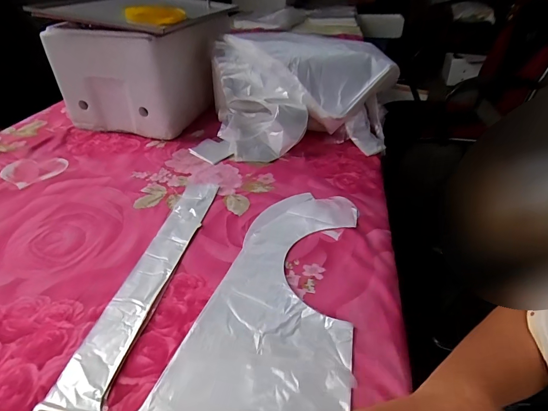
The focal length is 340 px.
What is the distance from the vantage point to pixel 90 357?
1.282ft

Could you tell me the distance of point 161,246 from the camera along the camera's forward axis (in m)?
0.54

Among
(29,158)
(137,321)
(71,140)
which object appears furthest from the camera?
(71,140)

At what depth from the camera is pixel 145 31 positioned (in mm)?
674

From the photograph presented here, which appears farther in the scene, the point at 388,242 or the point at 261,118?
the point at 261,118

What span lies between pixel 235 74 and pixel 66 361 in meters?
0.67

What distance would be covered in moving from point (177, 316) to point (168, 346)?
0.131 ft

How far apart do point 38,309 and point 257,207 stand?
13.99 inches

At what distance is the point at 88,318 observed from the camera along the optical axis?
43.4 centimetres

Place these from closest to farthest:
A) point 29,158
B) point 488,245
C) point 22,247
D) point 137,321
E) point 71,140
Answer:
point 137,321, point 22,247, point 29,158, point 71,140, point 488,245

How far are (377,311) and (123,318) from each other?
1.075 ft

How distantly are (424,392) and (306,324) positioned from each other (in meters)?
0.18

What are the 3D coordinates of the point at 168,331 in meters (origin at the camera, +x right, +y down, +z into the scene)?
(-0.130, 0.155, 0.421)

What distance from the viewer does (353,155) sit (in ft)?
2.60

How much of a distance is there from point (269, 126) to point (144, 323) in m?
0.48

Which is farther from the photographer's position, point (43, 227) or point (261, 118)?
point (261, 118)

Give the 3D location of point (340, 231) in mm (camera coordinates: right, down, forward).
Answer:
(112, 43, 577)

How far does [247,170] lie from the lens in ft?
2.37

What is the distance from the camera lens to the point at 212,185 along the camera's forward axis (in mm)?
662

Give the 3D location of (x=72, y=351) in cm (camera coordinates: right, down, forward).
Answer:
(-23.3, 16.9, 39.7)

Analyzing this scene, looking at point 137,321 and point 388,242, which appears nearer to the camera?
point 137,321

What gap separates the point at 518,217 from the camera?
5.025 ft

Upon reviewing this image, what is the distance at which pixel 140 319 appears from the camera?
430mm
